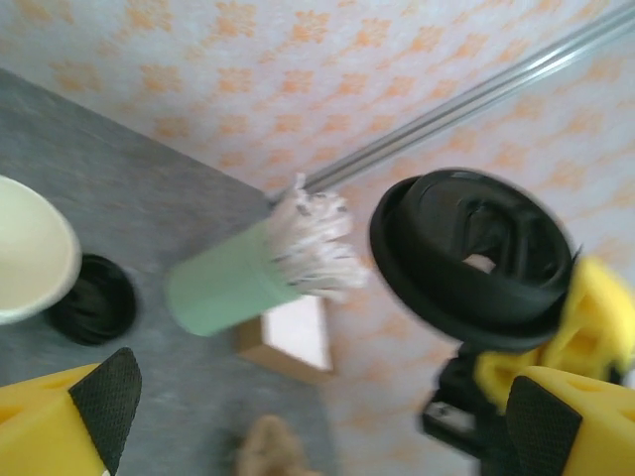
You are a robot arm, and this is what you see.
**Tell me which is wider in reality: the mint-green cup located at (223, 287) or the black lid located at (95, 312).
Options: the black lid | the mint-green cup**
the mint-green cup

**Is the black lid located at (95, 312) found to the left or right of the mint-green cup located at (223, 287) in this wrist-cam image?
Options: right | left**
left

